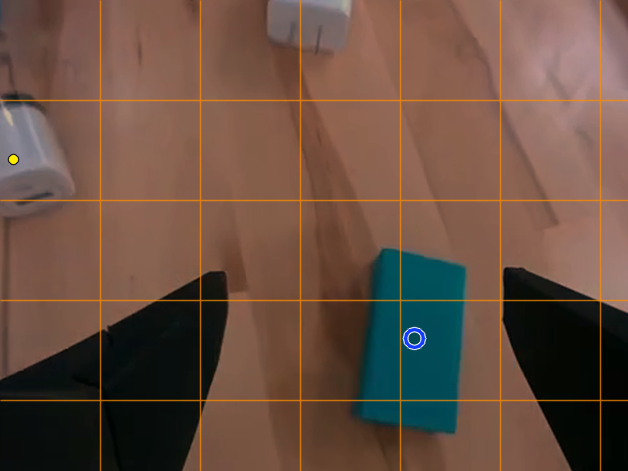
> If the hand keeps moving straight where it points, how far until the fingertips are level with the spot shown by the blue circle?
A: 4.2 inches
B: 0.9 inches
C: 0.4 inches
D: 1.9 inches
D
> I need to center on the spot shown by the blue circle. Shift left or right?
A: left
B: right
B
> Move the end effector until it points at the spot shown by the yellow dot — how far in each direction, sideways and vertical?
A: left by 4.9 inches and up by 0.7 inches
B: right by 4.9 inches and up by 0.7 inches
A
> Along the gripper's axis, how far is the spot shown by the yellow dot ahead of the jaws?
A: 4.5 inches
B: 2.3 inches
B
